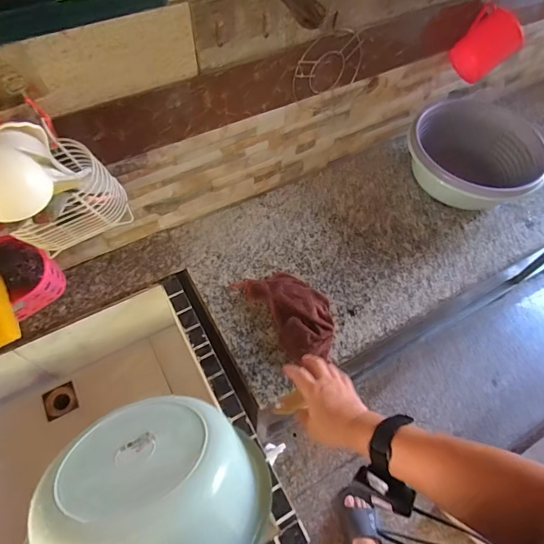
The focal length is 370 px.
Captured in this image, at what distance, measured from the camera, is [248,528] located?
17.43 inches

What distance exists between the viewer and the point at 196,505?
0.43 m

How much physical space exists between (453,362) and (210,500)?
136.0cm

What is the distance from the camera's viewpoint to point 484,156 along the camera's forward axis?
0.96 m

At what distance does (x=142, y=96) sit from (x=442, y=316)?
1425mm

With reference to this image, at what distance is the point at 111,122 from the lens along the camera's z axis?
0.56 meters

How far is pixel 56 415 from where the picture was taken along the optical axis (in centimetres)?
81.3

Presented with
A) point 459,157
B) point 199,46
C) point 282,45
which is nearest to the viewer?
point 199,46

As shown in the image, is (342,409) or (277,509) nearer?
(342,409)

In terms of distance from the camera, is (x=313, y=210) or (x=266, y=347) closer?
(x=266, y=347)

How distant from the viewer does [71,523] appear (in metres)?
0.39

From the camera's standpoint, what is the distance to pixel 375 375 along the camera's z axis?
1.45m

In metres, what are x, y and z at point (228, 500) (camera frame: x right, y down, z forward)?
(-0.052, 0.272, 0.445)

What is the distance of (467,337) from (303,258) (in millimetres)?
1137

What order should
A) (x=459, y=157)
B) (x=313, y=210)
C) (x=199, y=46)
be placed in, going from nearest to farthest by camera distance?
(x=199, y=46) → (x=313, y=210) → (x=459, y=157)

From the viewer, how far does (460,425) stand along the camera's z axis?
1408 millimetres

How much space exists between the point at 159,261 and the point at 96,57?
382mm

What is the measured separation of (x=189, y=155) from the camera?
0.69 meters

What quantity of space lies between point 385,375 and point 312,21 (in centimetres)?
127.0

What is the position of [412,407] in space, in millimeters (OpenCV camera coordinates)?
(536, 515, 1422)

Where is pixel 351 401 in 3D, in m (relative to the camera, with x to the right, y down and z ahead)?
(0.107, 0.175, 0.504)

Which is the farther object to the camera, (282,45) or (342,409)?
(282,45)

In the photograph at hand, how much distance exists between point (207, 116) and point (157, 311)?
45.8 centimetres
